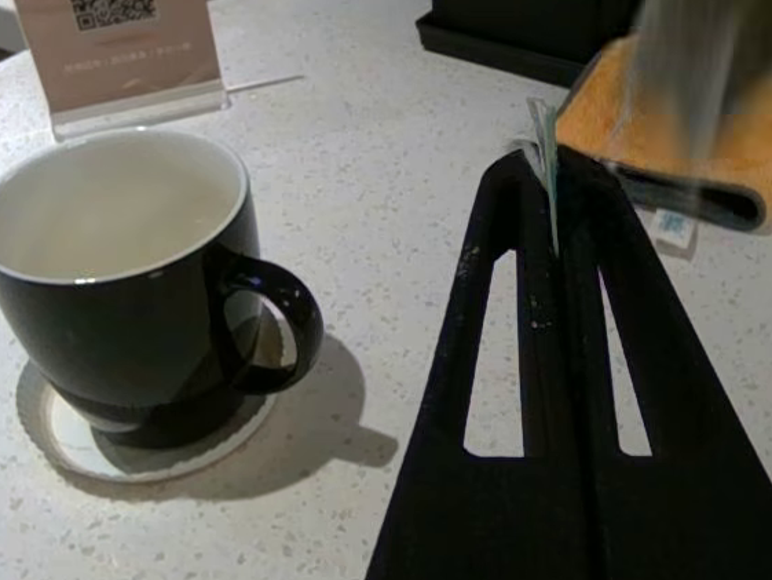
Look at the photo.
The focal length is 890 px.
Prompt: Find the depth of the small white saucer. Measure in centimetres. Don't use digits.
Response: thirty-four centimetres

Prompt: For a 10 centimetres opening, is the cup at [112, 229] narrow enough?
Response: yep

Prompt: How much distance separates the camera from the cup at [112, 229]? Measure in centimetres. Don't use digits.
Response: thirty-three centimetres

